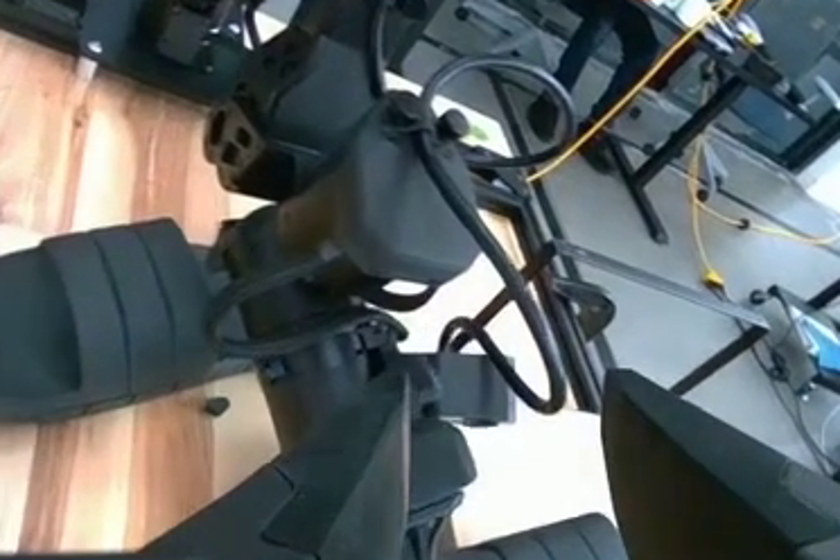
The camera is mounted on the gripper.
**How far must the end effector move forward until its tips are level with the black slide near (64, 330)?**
23.7 centimetres.

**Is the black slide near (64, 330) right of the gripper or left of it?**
Left.

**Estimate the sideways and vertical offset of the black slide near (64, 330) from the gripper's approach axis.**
Left: 20.3 centimetres, down: 10.0 centimetres.

